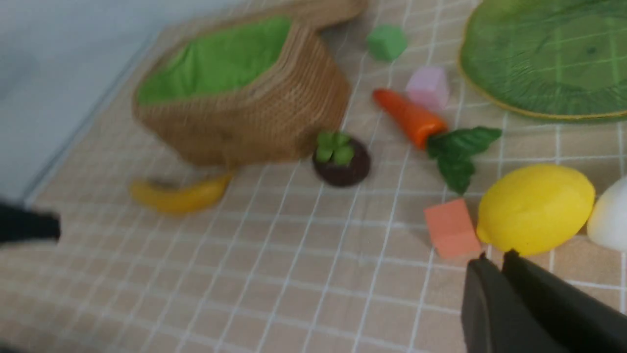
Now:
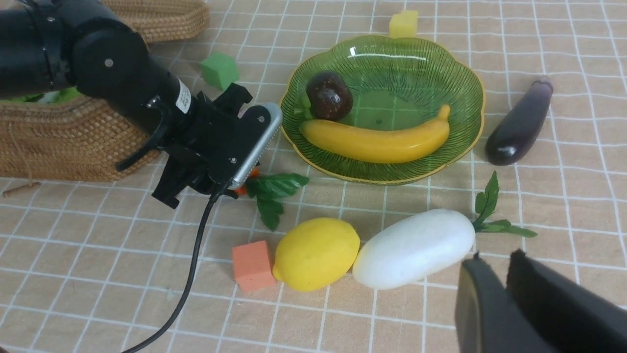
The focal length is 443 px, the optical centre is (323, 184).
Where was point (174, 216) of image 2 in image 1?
[358, 186]
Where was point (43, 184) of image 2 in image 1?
[238, 168]
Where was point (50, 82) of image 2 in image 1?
moved
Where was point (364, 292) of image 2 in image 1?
[605, 258]
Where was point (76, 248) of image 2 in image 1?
[270, 221]
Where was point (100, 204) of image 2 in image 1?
[289, 181]
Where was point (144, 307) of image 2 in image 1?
[336, 275]
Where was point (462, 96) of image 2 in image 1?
out of view
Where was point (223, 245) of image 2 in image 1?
[413, 210]
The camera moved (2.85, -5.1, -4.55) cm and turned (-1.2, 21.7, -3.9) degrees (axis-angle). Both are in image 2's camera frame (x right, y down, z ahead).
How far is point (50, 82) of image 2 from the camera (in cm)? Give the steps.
Same point in image 1: it moved, so can't triangulate
Depth ~ 31.3 cm
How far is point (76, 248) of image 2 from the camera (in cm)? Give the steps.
Same point in image 1: (270, 221)
Lens distortion: small
With the camera's turn undone = (270, 221) rotated by (1.2, -21.7, 3.9) degrees = (80, 205)
Parallax in y = 205 - 248 = -43 px
Pixels from centre = 205 - 184 = 21 px
Depth = (focal length * move down - pixels from centre * move ahead) / parallax = (443 * (-5.1) - 21 * (-4.55)) / (-43) = (-2259.3 - (-95.55)) / (-43) = -2163.75 / (-43) = 50.3 cm
